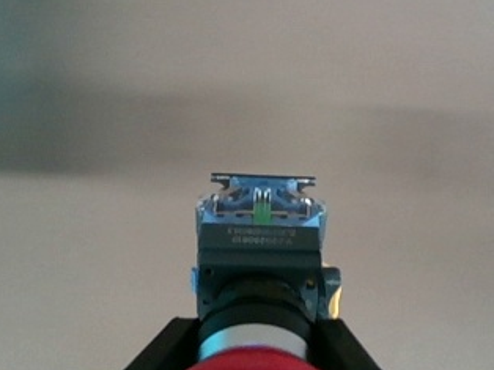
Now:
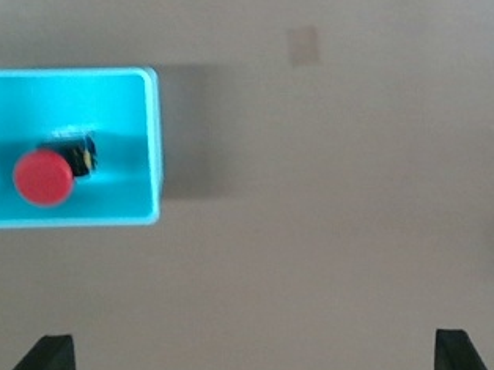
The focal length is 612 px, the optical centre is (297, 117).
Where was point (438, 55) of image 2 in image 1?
out of view
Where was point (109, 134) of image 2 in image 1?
out of view
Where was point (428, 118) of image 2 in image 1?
[476, 72]
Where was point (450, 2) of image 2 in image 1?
out of view
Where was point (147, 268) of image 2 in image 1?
out of view
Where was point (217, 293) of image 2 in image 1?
[77, 319]
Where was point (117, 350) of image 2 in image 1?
out of view
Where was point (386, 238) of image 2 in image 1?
[367, 260]
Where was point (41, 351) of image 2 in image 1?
on the gripper
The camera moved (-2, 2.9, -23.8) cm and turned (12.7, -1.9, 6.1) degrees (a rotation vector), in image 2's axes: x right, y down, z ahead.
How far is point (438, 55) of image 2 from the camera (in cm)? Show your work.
Match in image 1: out of view, so can't triangulate
Depth by eye ≈ 49.0 cm
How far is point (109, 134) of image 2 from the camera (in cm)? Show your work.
Match in image 1: out of view, so can't triangulate
Depth by eye ≈ 48.7 cm
